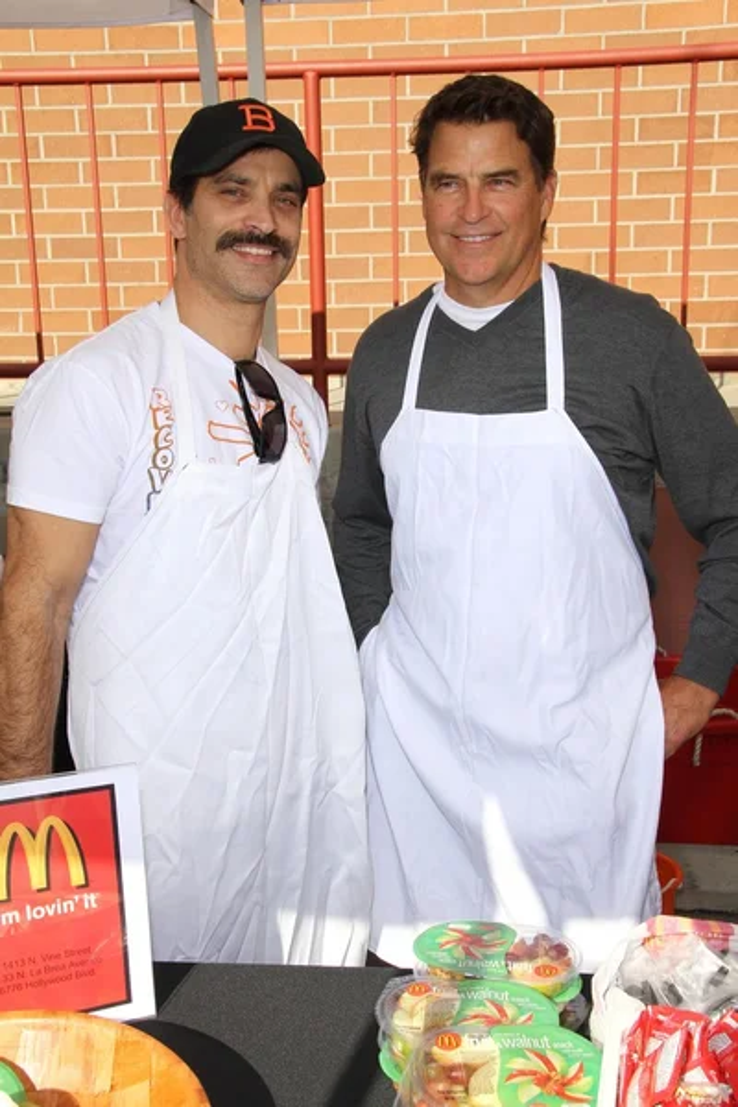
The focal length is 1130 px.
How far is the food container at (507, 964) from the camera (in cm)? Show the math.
Edges: (415, 938), (580, 983)
True size ~ 16.7 cm
Size in pixels = sqrt((580 - 415)**2 + (983 - 938)**2) = 171 px
Distance from the camera = focal length * true size / size in pixels = 1130 * 16.7 / 171 = 110.4 cm
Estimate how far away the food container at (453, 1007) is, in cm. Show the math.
Edges: (380, 1058), (554, 1003)
True size ~ 16.3 cm
Size in pixels = sqrt((554 - 380)**2 + (1058 - 1003)**2) = 182 px
Distance from the camera = focal length * true size / size in pixels = 1130 * 16.3 / 182 = 101.2 cm
